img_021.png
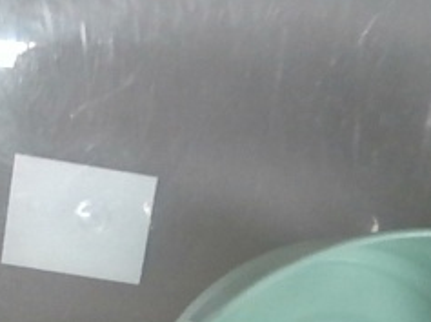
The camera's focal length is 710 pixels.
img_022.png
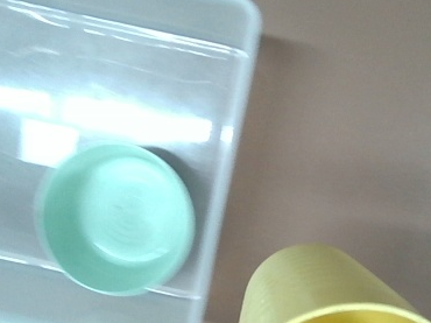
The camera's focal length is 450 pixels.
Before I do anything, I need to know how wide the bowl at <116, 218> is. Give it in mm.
118 mm.
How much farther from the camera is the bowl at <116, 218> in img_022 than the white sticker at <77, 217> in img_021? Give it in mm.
169 mm.
